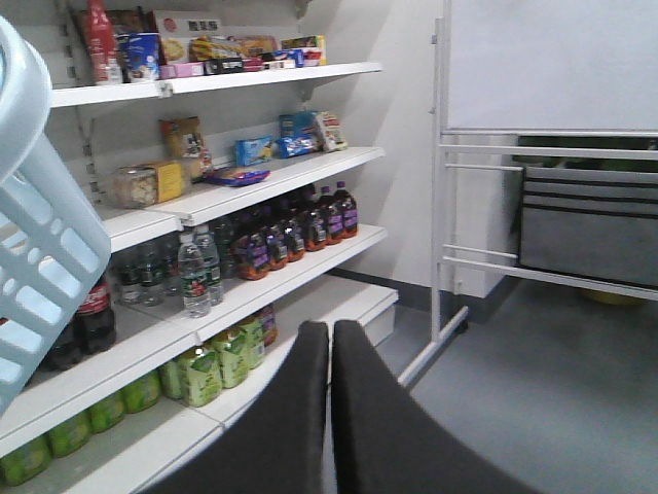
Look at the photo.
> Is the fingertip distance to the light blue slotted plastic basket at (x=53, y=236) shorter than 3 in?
no
